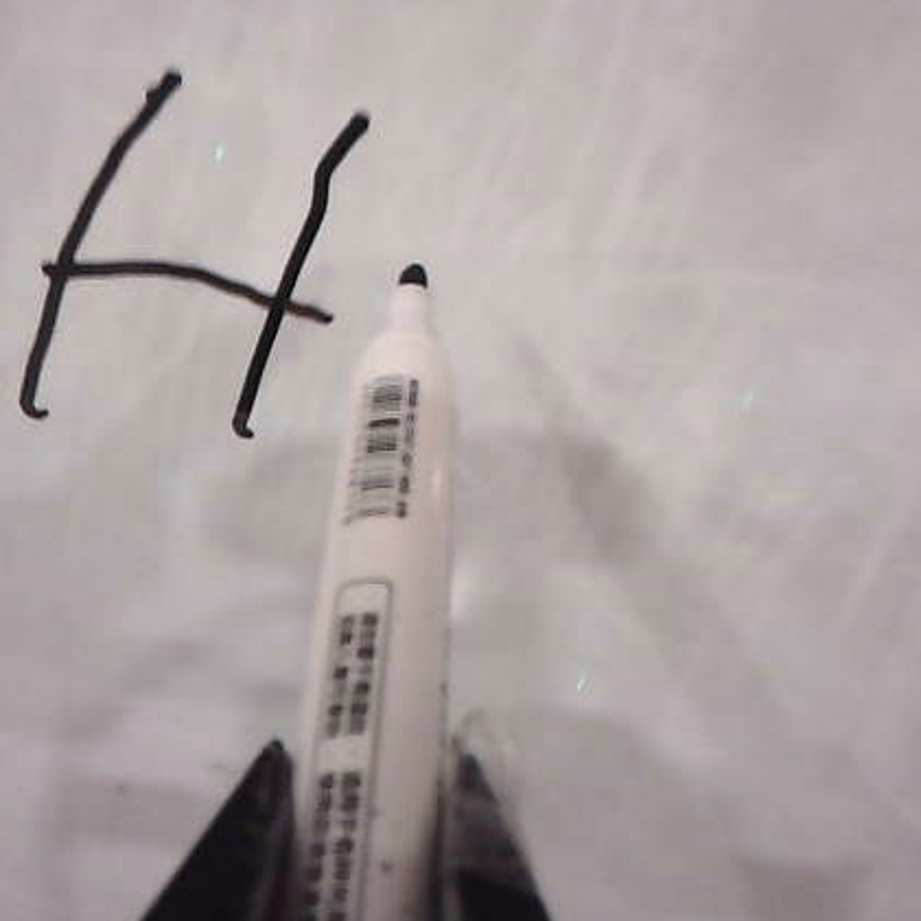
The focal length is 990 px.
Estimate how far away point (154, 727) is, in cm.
23.8
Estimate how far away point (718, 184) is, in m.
0.171
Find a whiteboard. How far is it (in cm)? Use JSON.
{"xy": [751, 165], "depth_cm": 16.9}
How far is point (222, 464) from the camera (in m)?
0.209
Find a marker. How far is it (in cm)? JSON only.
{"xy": [377, 685], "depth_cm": 9.8}
